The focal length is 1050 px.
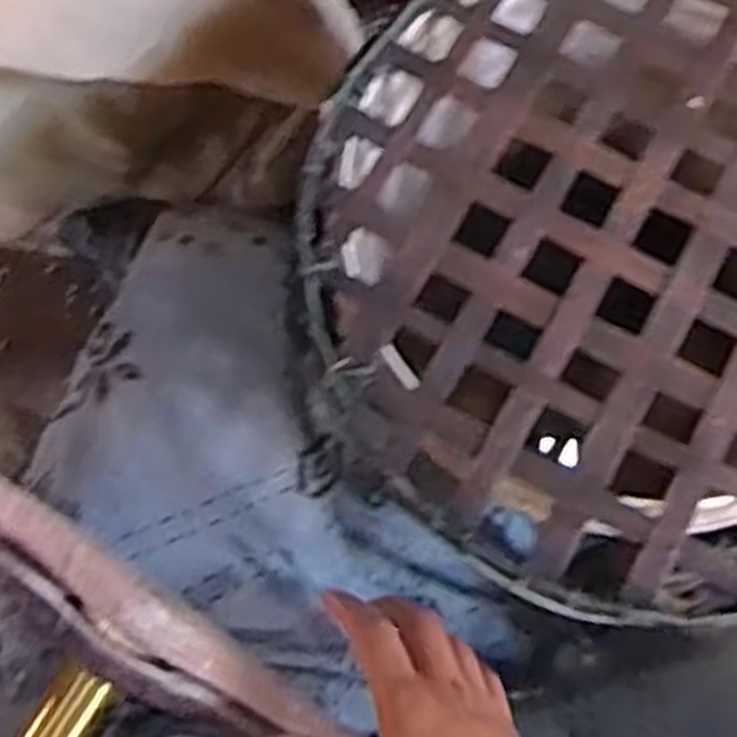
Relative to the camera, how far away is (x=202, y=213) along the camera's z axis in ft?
2.089

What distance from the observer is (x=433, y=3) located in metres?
0.539

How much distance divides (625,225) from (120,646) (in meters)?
0.314

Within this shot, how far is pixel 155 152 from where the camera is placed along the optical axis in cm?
79.3

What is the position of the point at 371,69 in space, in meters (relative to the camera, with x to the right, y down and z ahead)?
(0.002, -0.152, 0.526)

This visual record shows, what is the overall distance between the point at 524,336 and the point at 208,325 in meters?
0.183

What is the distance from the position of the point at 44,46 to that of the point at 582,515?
1.308ft

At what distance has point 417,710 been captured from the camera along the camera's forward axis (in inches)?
17.90

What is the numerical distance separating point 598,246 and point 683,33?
126 millimetres

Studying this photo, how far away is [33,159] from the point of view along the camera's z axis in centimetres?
74.4

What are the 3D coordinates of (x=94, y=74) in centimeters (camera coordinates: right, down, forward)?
(-16.5, -17.8, 63.3)

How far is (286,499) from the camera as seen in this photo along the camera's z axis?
58.8 cm

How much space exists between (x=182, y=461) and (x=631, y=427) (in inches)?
9.34

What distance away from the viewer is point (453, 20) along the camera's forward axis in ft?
1.812

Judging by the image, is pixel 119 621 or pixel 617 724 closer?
pixel 119 621

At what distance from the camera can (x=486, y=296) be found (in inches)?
19.77

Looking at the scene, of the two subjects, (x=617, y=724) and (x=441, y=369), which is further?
(x=617, y=724)

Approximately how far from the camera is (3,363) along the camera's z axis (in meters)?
0.882

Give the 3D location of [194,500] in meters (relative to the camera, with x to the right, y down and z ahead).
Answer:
(-0.092, 0.069, 0.569)

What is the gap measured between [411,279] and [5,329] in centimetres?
51.2
